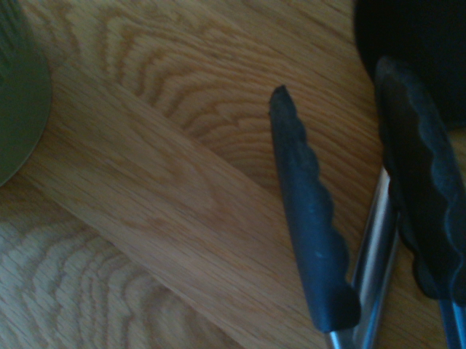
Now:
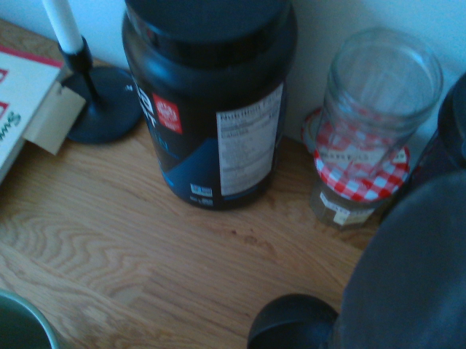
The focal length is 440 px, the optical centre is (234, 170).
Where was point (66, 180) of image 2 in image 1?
out of view
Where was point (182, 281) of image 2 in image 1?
out of view
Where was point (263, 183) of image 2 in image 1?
out of view
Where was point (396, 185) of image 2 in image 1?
out of view
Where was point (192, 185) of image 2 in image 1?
out of view
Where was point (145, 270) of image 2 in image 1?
out of view
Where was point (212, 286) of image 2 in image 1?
out of view
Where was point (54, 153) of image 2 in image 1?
out of view
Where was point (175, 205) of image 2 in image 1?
out of view
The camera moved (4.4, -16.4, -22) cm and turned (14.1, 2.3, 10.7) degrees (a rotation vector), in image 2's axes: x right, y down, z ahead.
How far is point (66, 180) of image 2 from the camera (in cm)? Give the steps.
Same point in image 1: out of view, so can't triangulate
Depth ≈ 48.6 cm
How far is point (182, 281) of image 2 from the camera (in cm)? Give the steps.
Same point in image 1: out of view, so can't triangulate
Depth ≈ 44.0 cm
